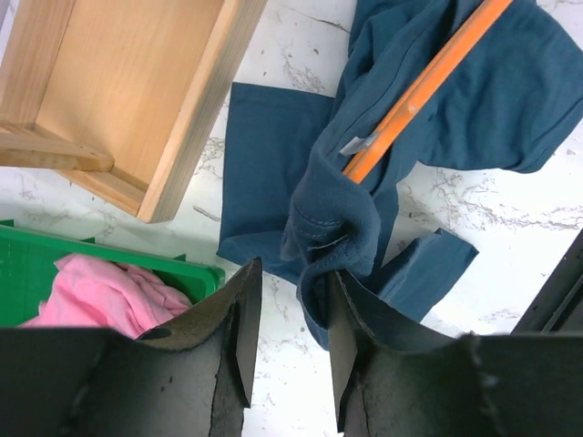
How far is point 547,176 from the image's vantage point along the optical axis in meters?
0.343

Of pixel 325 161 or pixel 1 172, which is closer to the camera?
pixel 325 161

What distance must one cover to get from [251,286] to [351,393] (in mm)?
48

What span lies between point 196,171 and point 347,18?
9.17 inches

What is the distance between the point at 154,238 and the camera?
1.424 ft

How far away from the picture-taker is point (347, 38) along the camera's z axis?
1.208ft

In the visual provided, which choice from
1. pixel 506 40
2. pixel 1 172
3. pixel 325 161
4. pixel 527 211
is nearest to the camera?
pixel 325 161

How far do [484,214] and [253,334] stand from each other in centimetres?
31.7

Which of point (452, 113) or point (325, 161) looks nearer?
point (325, 161)

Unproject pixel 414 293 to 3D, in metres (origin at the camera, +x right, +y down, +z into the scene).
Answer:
(0.119, 0.074, 0.358)

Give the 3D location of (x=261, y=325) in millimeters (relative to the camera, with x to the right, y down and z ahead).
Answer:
(-41, 123, 417)

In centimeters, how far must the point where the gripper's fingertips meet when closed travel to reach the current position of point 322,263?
1.5

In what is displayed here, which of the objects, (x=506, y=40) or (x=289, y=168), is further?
(x=289, y=168)

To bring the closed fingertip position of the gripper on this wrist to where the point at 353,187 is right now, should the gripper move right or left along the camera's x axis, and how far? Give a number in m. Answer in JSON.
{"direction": "right", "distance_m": 0.022}

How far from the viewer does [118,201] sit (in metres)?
0.379

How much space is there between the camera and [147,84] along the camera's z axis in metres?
0.413

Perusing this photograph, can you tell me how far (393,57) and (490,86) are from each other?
11.9 cm

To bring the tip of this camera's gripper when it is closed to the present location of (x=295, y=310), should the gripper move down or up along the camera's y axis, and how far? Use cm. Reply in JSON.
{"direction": "down", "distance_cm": 8.5}

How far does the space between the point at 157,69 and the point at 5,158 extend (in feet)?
0.605

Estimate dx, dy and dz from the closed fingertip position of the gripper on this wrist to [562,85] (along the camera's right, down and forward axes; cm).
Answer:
(17.5, -10.6, 8.1)

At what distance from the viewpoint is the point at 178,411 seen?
0.056 meters

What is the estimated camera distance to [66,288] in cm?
42.0

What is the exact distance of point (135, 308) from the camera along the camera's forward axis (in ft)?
1.211

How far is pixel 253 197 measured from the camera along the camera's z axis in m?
0.401

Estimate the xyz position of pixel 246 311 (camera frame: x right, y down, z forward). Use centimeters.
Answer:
(-1.5, 2.7, 10.3)

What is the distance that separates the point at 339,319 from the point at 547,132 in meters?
0.225

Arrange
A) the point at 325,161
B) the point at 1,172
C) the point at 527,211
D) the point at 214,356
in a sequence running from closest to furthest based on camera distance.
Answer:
the point at 214,356, the point at 325,161, the point at 527,211, the point at 1,172
